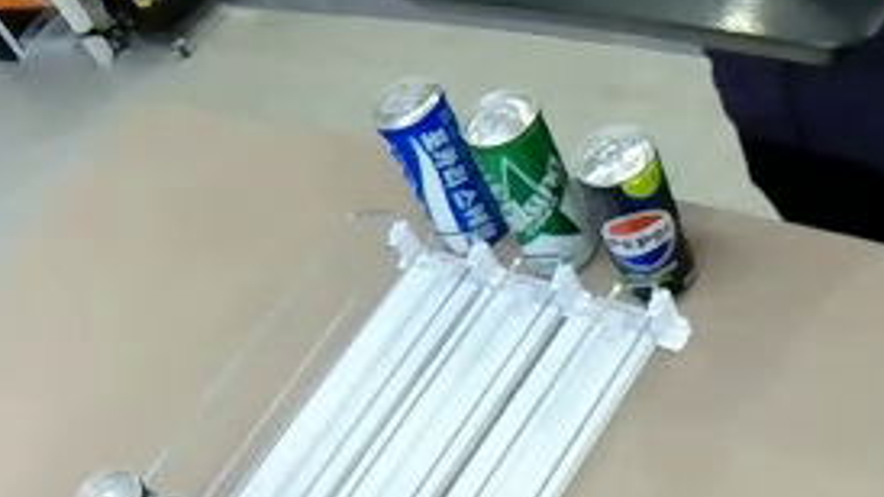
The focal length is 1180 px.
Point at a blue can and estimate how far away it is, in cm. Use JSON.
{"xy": [417, 124], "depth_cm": 75.9}
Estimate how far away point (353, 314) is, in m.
0.85
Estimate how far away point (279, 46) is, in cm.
274.5
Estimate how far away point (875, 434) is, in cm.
65.3
